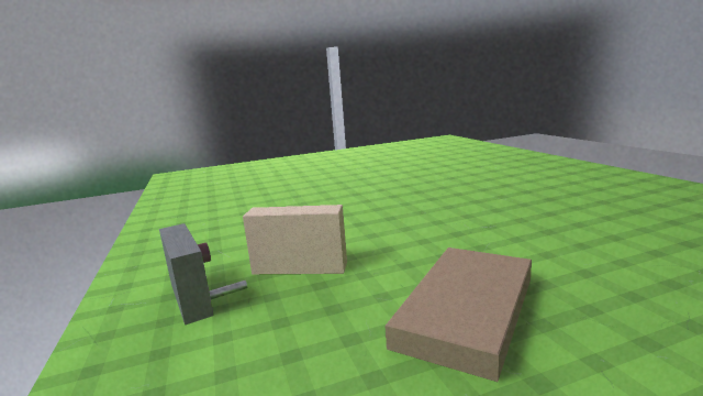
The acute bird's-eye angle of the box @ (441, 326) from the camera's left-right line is 60 deg.
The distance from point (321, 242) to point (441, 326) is 154 mm.
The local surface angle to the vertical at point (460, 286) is 90 deg.
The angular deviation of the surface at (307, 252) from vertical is 0 deg.
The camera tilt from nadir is 73 deg.
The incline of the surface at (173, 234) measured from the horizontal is 0 deg.
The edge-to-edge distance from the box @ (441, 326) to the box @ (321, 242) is 87 mm.
